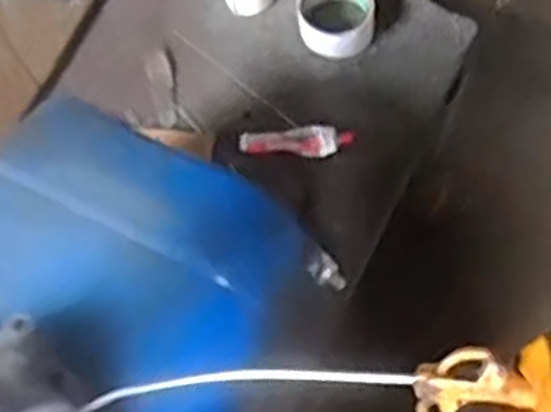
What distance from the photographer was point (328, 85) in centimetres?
104.6

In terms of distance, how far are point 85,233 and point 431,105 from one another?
46.1 cm

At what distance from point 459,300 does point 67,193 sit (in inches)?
37.06

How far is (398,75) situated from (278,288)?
39.6 cm

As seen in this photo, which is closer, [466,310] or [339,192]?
[339,192]

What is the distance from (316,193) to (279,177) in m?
0.043

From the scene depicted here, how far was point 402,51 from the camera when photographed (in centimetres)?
104.9

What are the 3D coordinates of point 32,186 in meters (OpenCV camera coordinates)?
(-0.187, -0.014, 0.723)

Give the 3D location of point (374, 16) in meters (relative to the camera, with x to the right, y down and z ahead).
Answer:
(0.114, -0.214, 1.045)

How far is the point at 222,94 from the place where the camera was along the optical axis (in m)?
1.043

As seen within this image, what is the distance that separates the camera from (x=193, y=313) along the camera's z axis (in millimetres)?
697

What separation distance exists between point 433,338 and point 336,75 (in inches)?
25.10

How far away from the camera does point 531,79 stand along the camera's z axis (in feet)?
5.049

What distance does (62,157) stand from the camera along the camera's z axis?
0.739 metres

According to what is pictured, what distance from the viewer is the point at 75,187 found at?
72.3 centimetres

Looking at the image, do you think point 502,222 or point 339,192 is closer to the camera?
point 339,192

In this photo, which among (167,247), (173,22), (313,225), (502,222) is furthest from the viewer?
(502,222)

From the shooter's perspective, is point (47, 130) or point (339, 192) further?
point (339, 192)

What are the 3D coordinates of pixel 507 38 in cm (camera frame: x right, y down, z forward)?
(39.3, -28.3, 153.2)

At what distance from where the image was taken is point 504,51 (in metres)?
1.539

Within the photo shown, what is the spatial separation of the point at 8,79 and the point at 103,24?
0.128m

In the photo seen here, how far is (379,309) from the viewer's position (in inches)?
60.60

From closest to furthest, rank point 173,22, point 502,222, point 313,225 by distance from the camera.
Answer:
point 313,225 < point 173,22 < point 502,222
